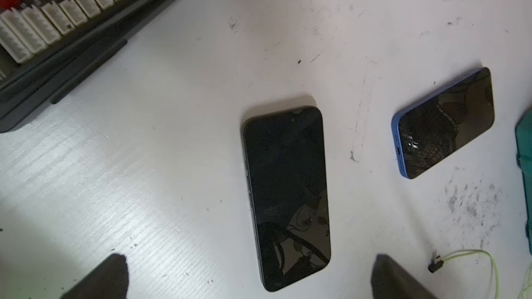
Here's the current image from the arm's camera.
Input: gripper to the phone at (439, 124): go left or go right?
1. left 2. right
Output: 2
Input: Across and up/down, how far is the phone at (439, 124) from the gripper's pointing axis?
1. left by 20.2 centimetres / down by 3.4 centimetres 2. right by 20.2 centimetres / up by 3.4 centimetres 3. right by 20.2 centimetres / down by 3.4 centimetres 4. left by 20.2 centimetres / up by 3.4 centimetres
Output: 3
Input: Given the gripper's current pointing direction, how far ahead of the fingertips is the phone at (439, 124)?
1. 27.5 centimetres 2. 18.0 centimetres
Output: 2
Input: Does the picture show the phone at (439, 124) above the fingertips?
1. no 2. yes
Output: 2
